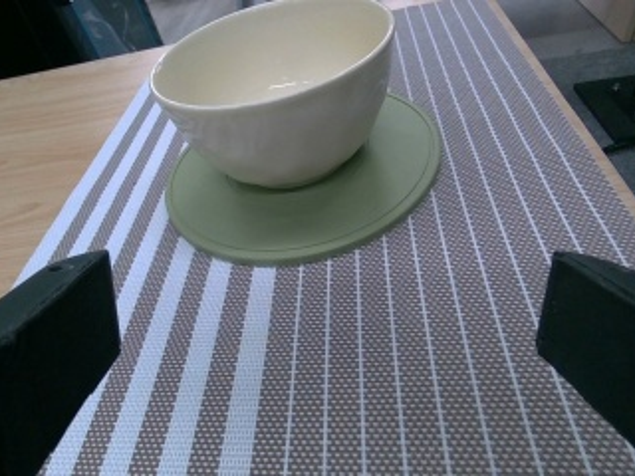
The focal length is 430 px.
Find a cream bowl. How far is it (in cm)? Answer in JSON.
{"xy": [268, 84], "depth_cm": 26.8}
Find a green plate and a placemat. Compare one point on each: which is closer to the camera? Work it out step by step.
Green plate: pixel (254, 225), depth ~ 21.9 cm
Placemat: pixel (348, 363), depth ~ 16.1 cm
Comparison: 16.1 < 21.9
Closer to the camera: placemat
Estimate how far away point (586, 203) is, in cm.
18.8
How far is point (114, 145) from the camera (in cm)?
32.1
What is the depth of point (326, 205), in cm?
21.8
